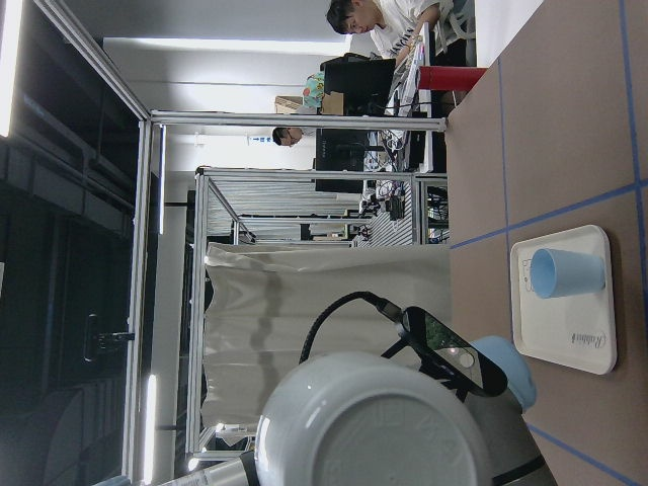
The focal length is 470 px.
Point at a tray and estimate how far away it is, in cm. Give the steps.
Pixel: (568, 331)
Opposite edges: (558, 233), (566, 366)
Size in pixels = sqrt((566 - 558)**2 + (366 - 233)**2) = 133 px
True size ~ 22.3 cm
Depth = focal length * true size / size in pixels = 470 * 22.3 / 133 = 78.8 cm
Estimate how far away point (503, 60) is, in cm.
104.4
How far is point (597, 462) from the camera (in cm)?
69.7
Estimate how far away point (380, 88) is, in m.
2.227
